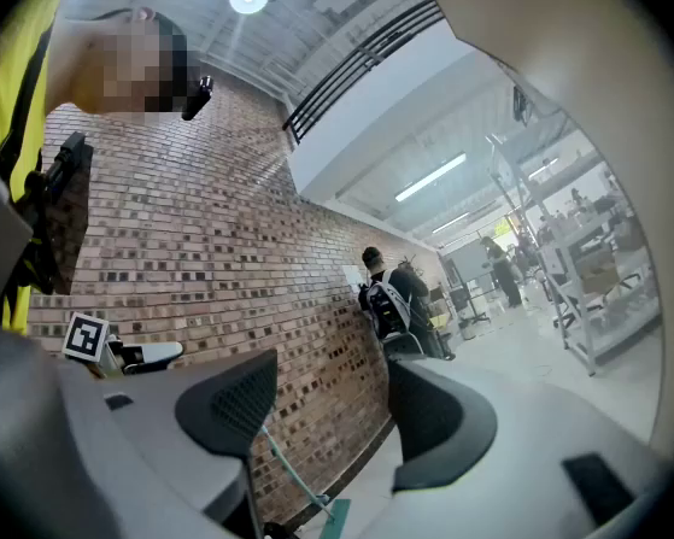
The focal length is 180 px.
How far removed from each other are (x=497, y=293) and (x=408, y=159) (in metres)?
3.39

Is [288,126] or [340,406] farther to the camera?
[288,126]

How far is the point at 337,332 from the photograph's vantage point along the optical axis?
4.608ft

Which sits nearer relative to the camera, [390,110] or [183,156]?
[183,156]

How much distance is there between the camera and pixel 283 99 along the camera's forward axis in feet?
8.20

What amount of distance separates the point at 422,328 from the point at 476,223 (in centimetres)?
390.2

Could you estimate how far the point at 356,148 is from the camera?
1459mm

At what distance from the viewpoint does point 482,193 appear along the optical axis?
2961 millimetres

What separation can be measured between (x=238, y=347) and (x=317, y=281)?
0.79 metres

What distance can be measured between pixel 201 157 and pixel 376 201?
225.6 cm

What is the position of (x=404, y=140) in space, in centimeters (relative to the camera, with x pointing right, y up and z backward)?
(73.9, 139.1, -166.4)

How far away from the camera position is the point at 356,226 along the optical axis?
94.60 inches

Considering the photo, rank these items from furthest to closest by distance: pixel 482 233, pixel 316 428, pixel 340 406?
pixel 482 233 → pixel 340 406 → pixel 316 428

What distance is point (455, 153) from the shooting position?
6.348 ft

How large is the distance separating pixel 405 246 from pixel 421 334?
2.77 m

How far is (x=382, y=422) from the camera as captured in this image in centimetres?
131.8

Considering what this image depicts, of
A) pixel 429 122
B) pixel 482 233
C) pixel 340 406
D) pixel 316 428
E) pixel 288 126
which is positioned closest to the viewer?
pixel 316 428

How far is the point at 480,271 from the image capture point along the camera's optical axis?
3.42 m

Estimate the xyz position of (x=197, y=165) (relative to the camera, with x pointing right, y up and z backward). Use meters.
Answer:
(-1.031, 0.767, -1.029)

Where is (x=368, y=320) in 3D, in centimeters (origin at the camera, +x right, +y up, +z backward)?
(31.1, -50.2, -176.1)

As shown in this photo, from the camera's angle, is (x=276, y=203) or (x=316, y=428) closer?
(x=316, y=428)

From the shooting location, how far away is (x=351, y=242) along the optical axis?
2122 millimetres

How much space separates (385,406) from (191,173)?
2.47 meters
